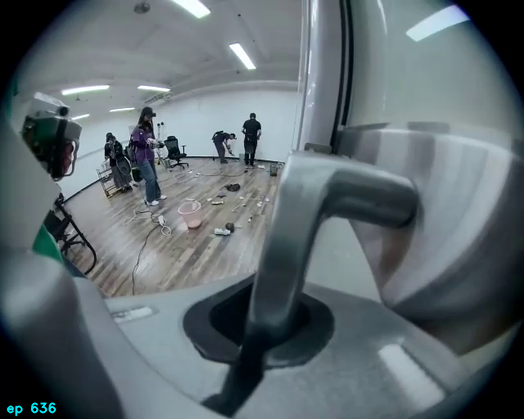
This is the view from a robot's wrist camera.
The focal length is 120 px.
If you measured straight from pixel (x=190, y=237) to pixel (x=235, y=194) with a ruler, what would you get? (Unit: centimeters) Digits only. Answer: 110
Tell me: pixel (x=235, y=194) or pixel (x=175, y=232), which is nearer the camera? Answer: pixel (x=175, y=232)
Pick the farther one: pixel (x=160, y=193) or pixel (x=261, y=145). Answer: pixel (x=261, y=145)
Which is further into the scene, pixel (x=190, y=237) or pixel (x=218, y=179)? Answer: pixel (x=218, y=179)
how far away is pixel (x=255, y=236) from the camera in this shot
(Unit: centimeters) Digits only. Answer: 132
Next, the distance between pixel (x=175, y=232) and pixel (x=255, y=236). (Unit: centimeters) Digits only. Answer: 94
